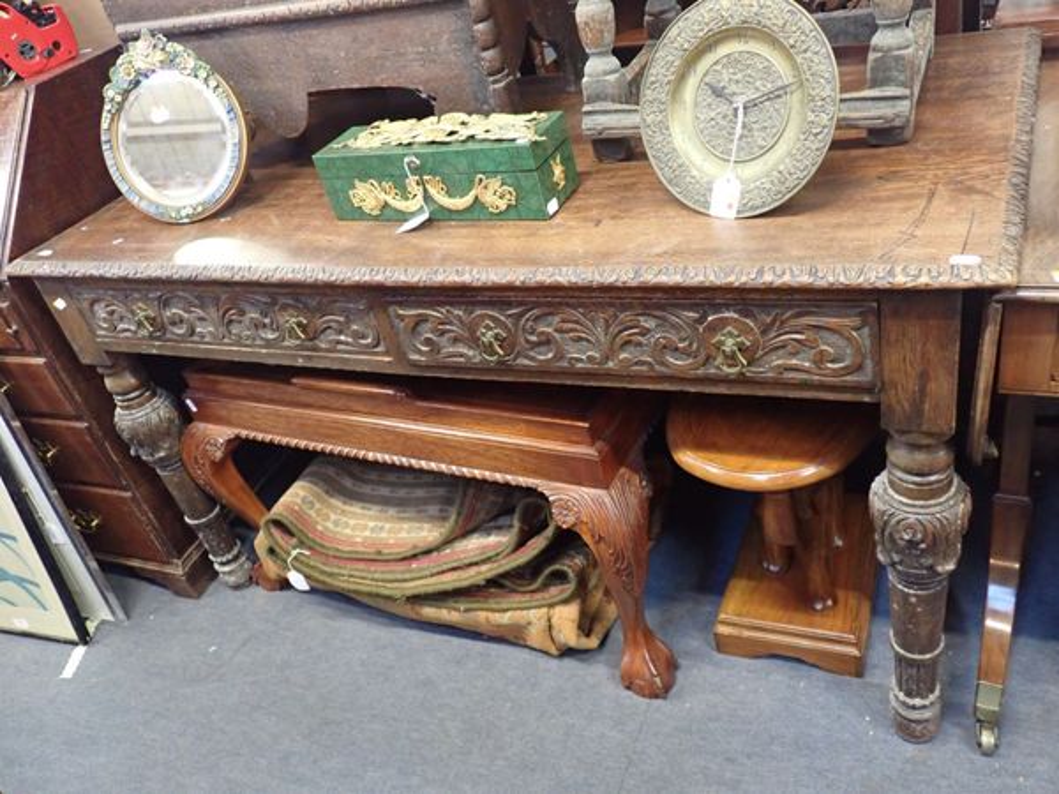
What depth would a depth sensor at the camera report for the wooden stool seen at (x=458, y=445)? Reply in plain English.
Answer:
The depth is 1.98 metres.
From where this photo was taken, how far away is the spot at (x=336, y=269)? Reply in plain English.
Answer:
It's 1.79 metres away.
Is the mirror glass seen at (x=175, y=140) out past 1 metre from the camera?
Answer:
Yes.
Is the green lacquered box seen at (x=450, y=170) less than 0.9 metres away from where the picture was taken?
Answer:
No.
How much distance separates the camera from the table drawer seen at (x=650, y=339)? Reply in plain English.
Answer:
Somewhere near 1.68 metres.
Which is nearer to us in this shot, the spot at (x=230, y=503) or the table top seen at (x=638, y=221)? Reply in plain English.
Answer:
The table top seen at (x=638, y=221) is nearer.
